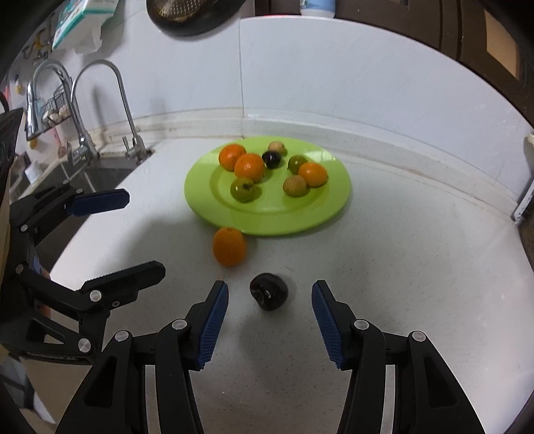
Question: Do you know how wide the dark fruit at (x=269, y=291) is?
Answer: 27 millimeters or so.

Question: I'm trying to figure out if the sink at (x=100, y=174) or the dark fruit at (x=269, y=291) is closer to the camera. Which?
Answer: That's the dark fruit.

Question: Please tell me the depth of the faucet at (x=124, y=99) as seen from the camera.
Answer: 264 millimeters.

